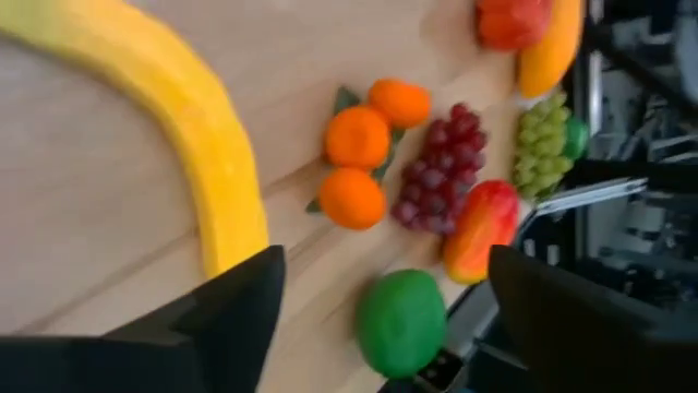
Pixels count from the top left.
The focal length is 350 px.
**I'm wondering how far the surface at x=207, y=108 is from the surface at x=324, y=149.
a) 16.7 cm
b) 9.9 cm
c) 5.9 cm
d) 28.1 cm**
b)

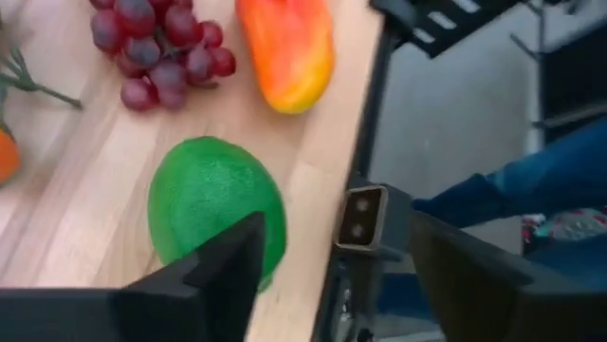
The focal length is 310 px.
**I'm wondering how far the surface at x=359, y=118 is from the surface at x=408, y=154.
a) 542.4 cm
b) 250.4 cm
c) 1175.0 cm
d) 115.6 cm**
d)

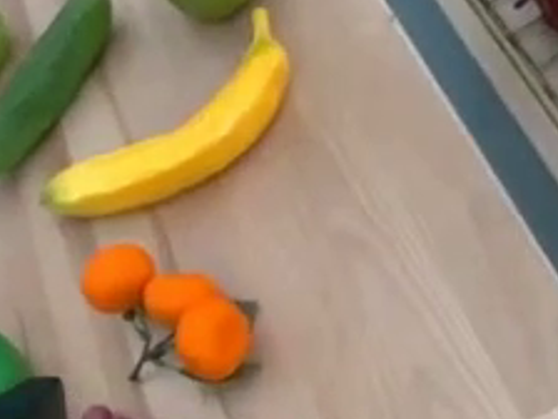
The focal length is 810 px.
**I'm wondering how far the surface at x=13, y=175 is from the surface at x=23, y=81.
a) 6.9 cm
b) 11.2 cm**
a)

